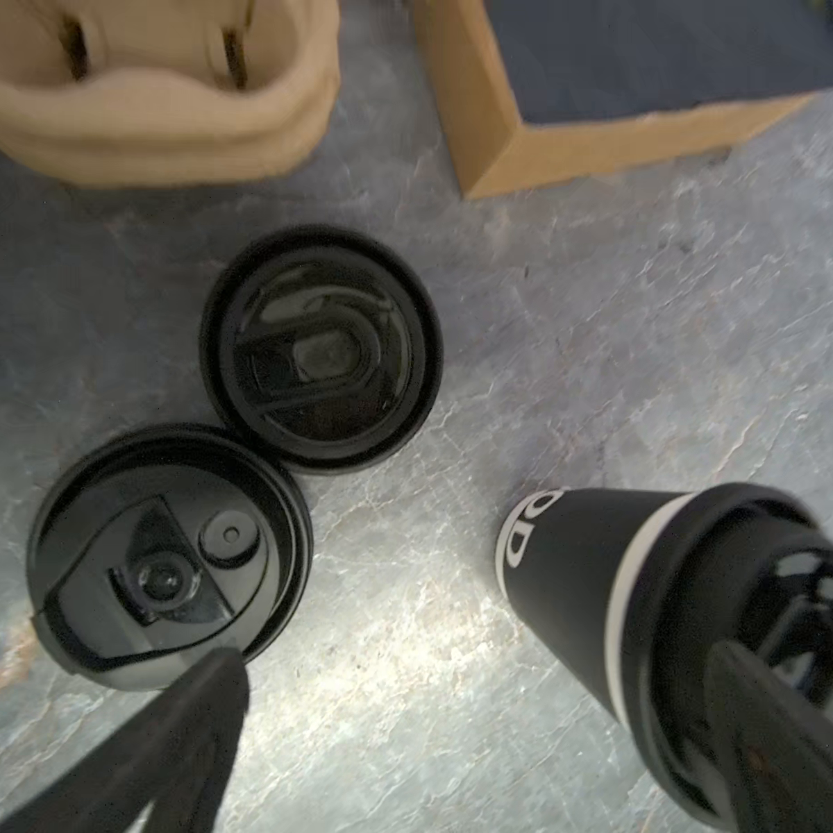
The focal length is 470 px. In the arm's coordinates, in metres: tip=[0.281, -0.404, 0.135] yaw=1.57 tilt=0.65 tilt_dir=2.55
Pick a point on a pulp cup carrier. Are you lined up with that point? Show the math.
Pulp cup carrier: pixel (116, 108)
Where the gripper would land if lowered straight down: (355, 553)
Gap right in the picture ≈ -0.072 m
Gap up in the picture ≈ 0.122 m
Picture right, in the arm's axes = (cos(yaw), sin(yaw)) = (cos(1.57), sin(1.57)) = (0.001, 1.000)
Picture up, in the arm's axes = (-sin(yaw), cos(yaw)) = (-1.000, 0.001)
Move = gap right * picture right + gap up * picture up = -0.072 * (0.001, 1.000) + 0.122 * (-1.000, 0.001) = (-0.122, -0.072) m
Goal = tip + move = (0.281, -0.404) + (-0.122, -0.072) = (0.159, -0.476) m
Distance to move = sqrt((-0.122)^2 + (-0.072)^2) = 0.142 m
Lined up (within 0.02 m)? 0.142 >= 0.02, so no
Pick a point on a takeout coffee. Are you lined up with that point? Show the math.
Takeout coffee: pixel (578, 570)
Where the gripper would land if lowered straight down: (355, 553)
Gap right in the picture ≈ 0.059 m
Gap up in the picture ≈ 0.004 m
Picture right, in the arm's axes = (cos(yaw), sin(yaw)) = (cos(1.57), sin(1.57)) = (0.001, 1.000)
Picture up, in the arm's axes = (-sin(yaw), cos(yaw)) = (-1.000, 0.001)
Move = gap right * picture right + gap up * picture up = 0.059 * (0.001, 1.000) + 0.004 * (-1.000, 0.001) = (-0.004, 0.059) m
Goal = tip + move = (0.281, -0.404) + (-0.004, 0.059) = (0.277, -0.345) m
Distance to move = sqrt((-0.004)^2 + 0.059^2) = 0.059 m
Lined up (within 0.02 m)? 0.059 >= 0.02, so no
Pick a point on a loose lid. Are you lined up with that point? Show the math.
Loose lid: pixel (167, 556)
Where the gripper would land if lowered straight down: (355, 553)
Gap right in the picture ≈ -0.066 m
Gap up in the picture ≈ 0.011 m
Picture right, in the arm's axes = (cos(yaw), sin(yaw)) = (cos(1.57), sin(1.57)) = (0.001, 1.000)
Picture up, in the arm's axes = (-sin(yaw), cos(yaw)) = (-1.000, 0.001)
Move = gap right * picture right + gap up * picture up = -0.066 * (0.001, 1.000) + 0.011 * (-1.000, 0.001) = (-0.011, -0.066) m
Goal = tip + move = (0.281, -0.404) + (-0.011, -0.066) = (0.270, -0.470) m
Distance to move = sqrt((-0.011)^2 + (-0.066)^2) = 0.067 m
Lined up (within 0.02 m)? 0.067 >= 0.02, so no
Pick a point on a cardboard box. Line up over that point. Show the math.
Cardboard box: pixel (585, 151)
Where the gripper would land if lowered straight down: (355, 553)
Gap right in the picture ≈ 0.094 m
Gap up in the picture ≈ 0.166 m
Picture right, in the arm's axes = (cos(yaw), sin(yaw)) = (cos(1.57), sin(1.57)) = (0.001, 1.000)
Picture up, in the arm's axes = (-sin(yaw), cos(yaw)) = (-1.000, 0.001)
Move = gap right * picture right + gap up * picture up = 0.094 * (0.001, 1.000) + 0.166 * (-1.000, 0.001) = (-0.166, 0.094) m
Goal = tip + move = (0.281, -0.404) + (-0.166, 0.094) = (0.115, -0.310) m
Distance to move = sqrt((-0.166)^2 + 0.094^2) = 0.191 m
Lined up to begin with (within 0.02 m)? 0.191 >= 0.02, so no
